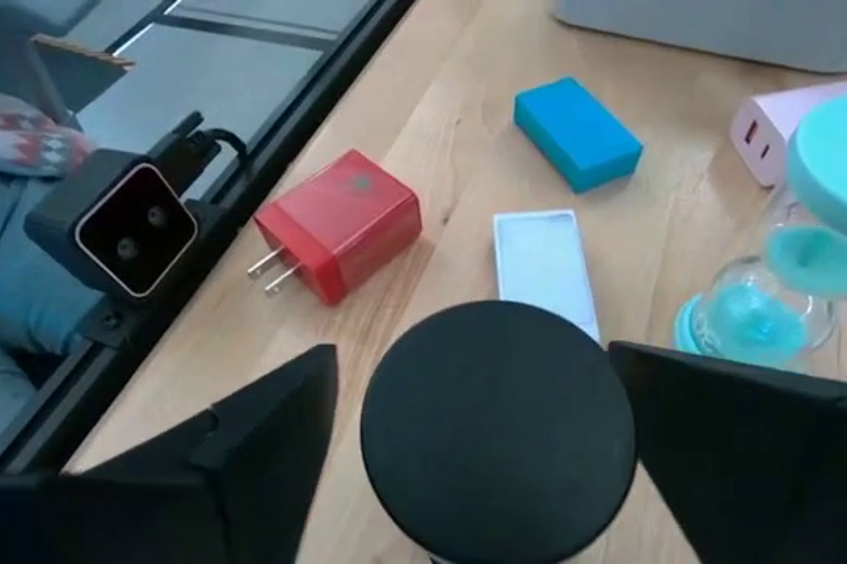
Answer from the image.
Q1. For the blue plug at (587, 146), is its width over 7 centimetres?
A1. no

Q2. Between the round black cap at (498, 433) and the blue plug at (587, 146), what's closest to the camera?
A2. The round black cap is in front.

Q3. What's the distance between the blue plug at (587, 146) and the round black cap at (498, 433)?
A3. approx 193 millimetres

